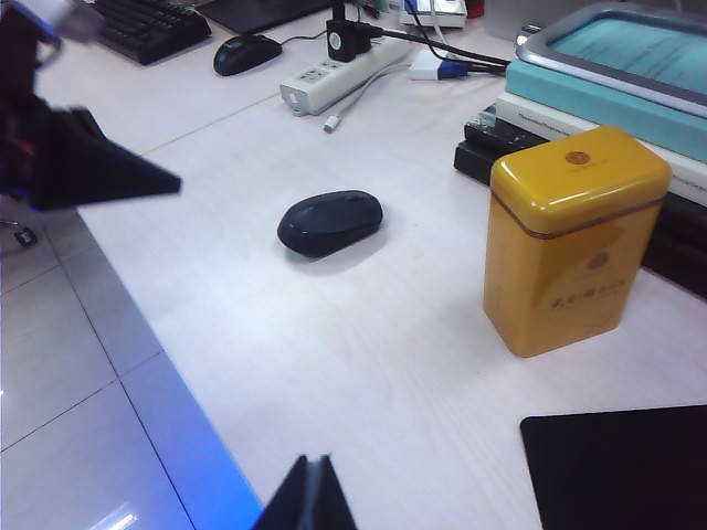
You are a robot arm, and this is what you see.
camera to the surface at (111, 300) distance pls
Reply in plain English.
The distance between the lens and the surface at (111, 300) is 1566 mm.

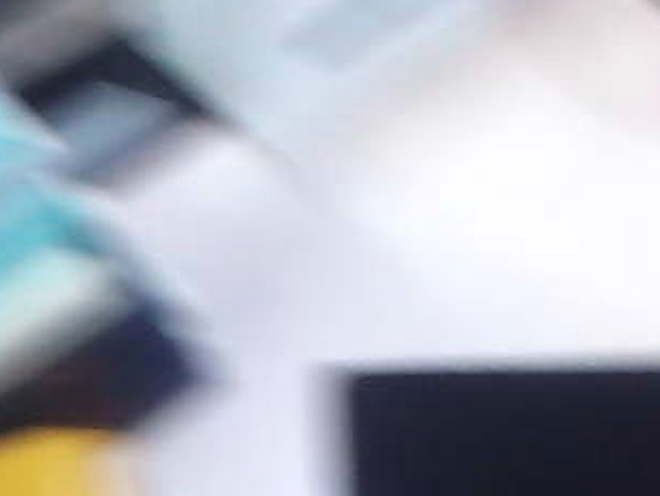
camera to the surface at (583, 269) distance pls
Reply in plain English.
The distance between the lens and the surface at (583, 269) is 477 mm.

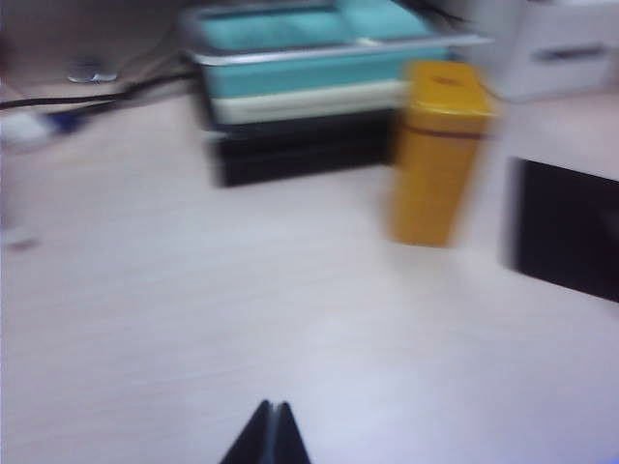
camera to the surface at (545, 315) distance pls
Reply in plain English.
The distance between the lens and the surface at (545, 315) is 346 mm.

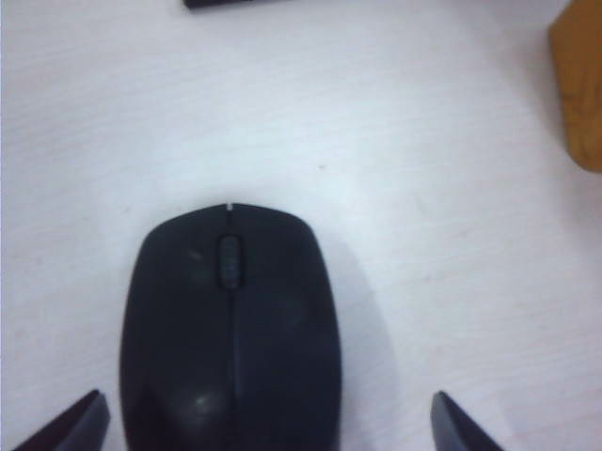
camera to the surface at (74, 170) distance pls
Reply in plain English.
The distance between the lens and the surface at (74, 170) is 156 mm.

